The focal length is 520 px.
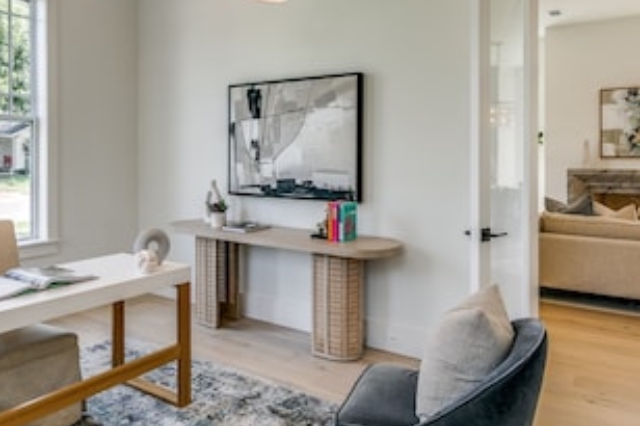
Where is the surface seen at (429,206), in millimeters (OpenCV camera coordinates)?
(697, -62, 3469)

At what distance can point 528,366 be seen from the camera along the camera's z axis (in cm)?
159

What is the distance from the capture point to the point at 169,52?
15.0ft

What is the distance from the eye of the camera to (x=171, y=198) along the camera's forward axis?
472 cm

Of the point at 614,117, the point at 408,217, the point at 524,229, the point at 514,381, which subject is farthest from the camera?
the point at 614,117

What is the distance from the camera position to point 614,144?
7283mm

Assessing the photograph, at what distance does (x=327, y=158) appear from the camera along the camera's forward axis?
3.80 m

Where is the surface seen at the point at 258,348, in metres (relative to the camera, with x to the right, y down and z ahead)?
(-0.44, 0.91, 3.73)

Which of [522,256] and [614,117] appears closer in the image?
[522,256]

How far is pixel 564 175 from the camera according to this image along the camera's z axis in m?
7.64

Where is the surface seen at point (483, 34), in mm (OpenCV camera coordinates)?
(803, -898, 2568)

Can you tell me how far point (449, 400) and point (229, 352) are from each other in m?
2.19

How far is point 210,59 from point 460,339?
11.3 ft

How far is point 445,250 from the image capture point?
3.44 metres

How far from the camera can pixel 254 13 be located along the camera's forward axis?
4.04 m

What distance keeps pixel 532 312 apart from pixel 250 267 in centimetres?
217

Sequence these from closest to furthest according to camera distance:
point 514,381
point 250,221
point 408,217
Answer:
point 514,381 → point 408,217 → point 250,221

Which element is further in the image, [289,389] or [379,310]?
[379,310]

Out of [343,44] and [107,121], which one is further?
[107,121]

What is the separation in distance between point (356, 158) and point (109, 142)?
2395mm

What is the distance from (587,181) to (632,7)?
231cm

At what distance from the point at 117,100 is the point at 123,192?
0.85 metres

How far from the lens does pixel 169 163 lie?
4705 mm
